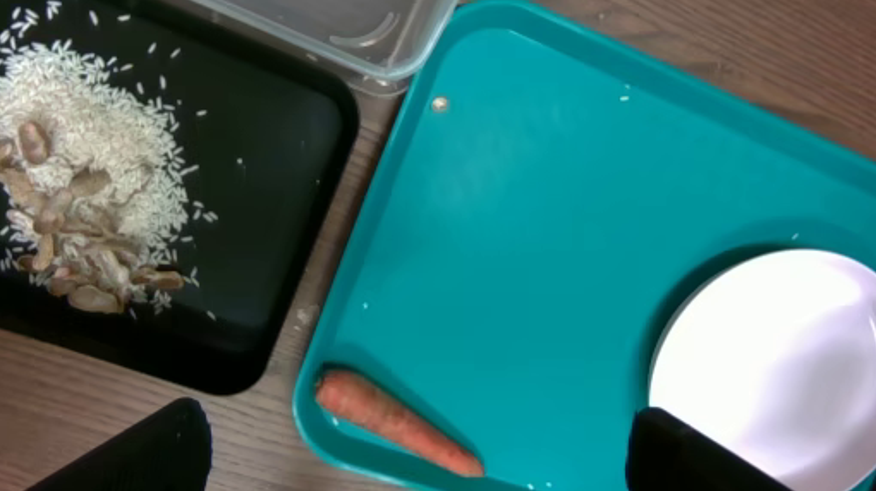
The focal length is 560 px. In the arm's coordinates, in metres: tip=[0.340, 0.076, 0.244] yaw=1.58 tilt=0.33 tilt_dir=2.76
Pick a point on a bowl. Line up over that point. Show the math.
Bowl: at (787, 357)
Where the gripper would land: (368, 227)
Error right in the picture ≈ 0.285 m
Error up in the picture ≈ -0.094 m
Picture right, in the arm's axes = (cos(yaw), sin(yaw)) = (cos(1.58), sin(1.58)) = (-0.009, 1.000)
Picture up, in the arm's axes = (-sin(yaw), cos(yaw)) = (-1.000, -0.009)
Move = error right × picture right + error up × picture up = 0.285 × (-0.009, 1.000) + (-0.094) × (-1.000, -0.009) = (0.091, 0.286) m
Goal = tip + move = (0.340, 0.076) + (0.091, 0.286) = (0.431, 0.362) m
Distance to move = √(0.091² + 0.286²) = 0.300 m
Lined up before moving (within 0.02 m)? 0.300 ≥ 0.02, so no
